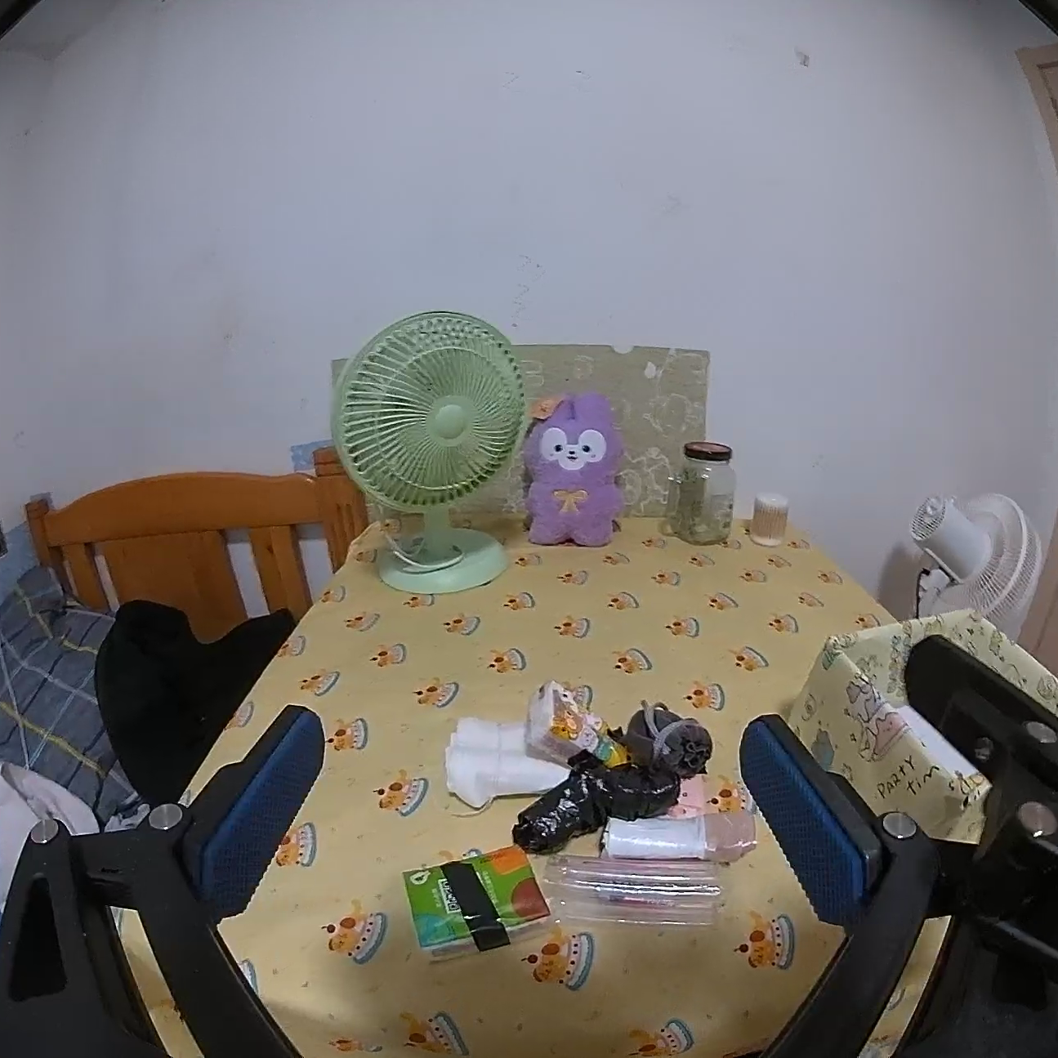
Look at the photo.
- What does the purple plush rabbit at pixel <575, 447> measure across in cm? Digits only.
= 12.6
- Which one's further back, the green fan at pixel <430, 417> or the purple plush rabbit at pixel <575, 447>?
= purple plush rabbit
